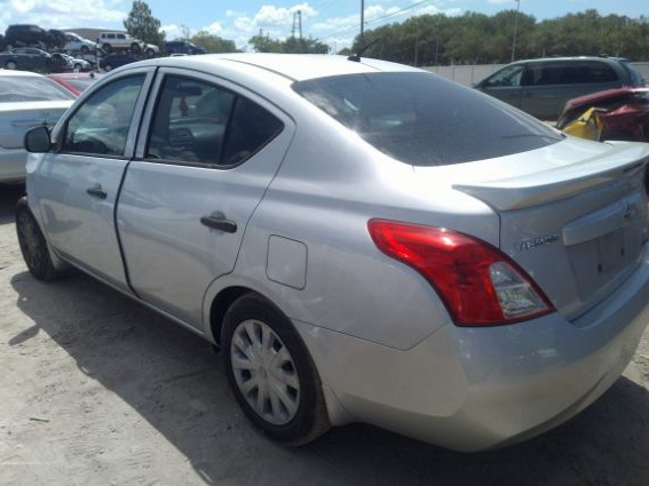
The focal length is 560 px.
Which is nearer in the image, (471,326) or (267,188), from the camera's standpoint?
(471,326)

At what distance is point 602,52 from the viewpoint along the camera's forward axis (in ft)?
223

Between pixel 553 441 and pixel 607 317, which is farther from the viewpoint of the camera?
pixel 553 441

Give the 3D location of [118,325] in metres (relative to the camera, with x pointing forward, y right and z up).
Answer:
(3.90, -1.43, -0.57)

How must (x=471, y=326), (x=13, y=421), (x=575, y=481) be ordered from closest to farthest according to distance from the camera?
(x=471, y=326)
(x=575, y=481)
(x=13, y=421)

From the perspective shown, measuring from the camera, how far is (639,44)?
6917cm

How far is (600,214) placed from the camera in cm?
207

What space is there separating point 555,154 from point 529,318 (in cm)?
92

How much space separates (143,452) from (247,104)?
1670 millimetres

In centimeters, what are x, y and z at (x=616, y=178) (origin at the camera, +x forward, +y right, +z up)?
(218, 115, 25)

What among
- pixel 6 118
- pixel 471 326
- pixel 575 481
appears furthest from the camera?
pixel 6 118

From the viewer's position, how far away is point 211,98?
2.79m

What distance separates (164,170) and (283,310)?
1.14 m

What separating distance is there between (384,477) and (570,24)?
292 ft

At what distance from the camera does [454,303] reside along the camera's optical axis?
1.76 m

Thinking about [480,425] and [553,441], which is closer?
[480,425]

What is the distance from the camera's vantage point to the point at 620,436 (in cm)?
253

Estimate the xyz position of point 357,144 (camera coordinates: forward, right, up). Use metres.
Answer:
(2.16, 0.13, 0.38)

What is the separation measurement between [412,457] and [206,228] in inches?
54.9

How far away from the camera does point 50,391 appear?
10.3 feet

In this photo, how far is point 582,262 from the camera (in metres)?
2.00

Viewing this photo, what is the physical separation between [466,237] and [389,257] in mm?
260

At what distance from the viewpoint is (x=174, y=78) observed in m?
3.01
